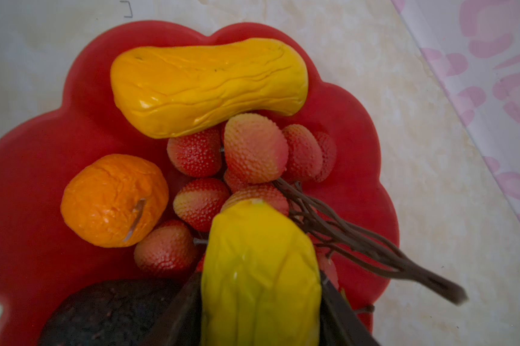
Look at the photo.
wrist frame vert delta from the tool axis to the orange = 0.025 m up
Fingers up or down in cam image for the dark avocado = Down
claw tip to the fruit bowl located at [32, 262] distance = 0.110 m
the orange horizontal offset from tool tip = 0.072 m left
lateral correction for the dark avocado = 0.070 m left
